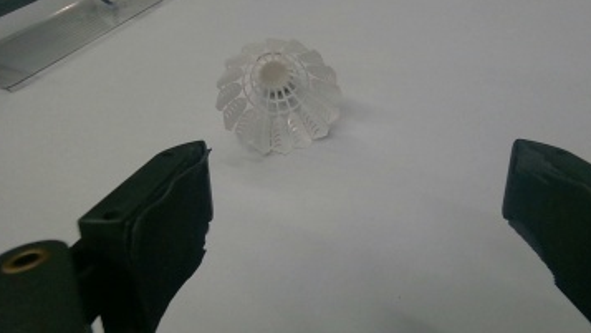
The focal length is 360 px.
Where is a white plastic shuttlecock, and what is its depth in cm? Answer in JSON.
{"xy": [280, 95], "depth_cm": 19.5}
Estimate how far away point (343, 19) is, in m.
0.316
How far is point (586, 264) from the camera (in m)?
0.070
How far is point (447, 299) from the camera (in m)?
0.131
